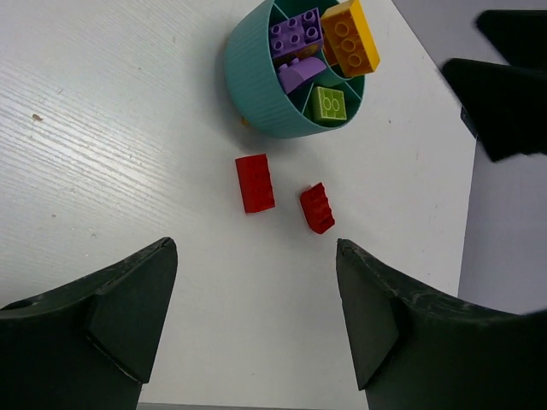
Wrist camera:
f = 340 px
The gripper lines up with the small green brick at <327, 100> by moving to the right.
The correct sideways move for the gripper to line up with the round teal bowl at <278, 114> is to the right.
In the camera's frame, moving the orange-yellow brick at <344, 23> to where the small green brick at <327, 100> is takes 0.005 metres left, 0.049 metres down and 0.059 metres forward.
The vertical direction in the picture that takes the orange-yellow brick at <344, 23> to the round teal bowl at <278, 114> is down.
